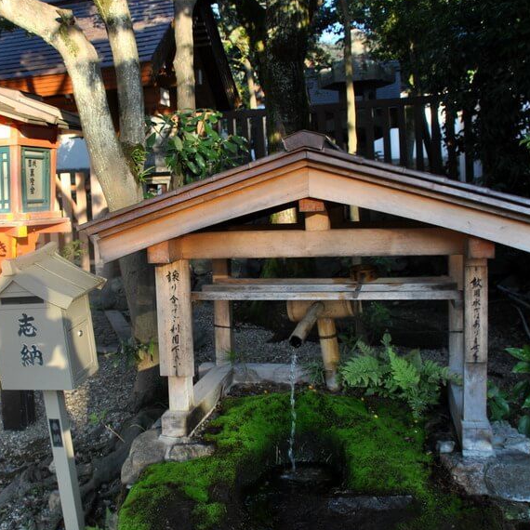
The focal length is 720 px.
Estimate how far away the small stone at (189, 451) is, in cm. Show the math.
Opposite edges: (165, 453), (214, 450)
Physical size ≈ 25.8 cm
Size in the image = √((214 − 165)² + (453 − 450)²) = 49 px
Depth = focal length × physical size / size in the image = 720 × 25.8 / 49 = 379.1 cm
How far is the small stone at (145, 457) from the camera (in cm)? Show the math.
Opposite edges: (120, 478), (165, 444)
Physical size ≈ 30.1 cm
Size in the image = √((165 − 120)² + (478 − 444)²) = 56 px
Depth = focal length × physical size / size in the image = 720 × 30.1 / 56 = 387.0 cm
